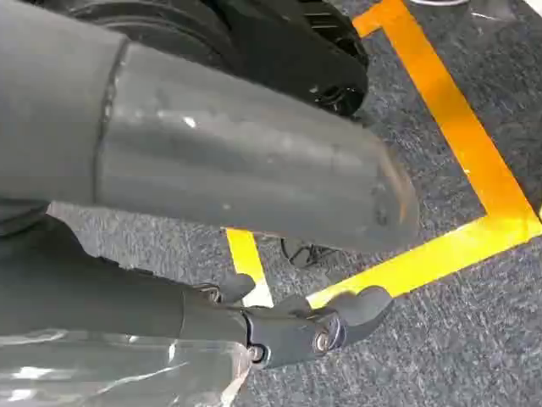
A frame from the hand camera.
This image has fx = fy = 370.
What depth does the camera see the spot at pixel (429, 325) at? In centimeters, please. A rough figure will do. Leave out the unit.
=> 54
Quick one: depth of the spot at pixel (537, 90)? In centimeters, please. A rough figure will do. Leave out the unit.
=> 54
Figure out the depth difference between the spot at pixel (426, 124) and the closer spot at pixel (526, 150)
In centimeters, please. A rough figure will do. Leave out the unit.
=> 9
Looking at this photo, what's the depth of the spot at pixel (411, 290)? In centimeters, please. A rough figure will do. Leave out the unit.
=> 56
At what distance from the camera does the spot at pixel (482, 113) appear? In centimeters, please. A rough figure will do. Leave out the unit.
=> 57
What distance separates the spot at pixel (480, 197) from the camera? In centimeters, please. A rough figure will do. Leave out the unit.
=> 55
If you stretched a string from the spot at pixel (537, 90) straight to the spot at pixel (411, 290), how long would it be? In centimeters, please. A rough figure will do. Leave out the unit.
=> 37
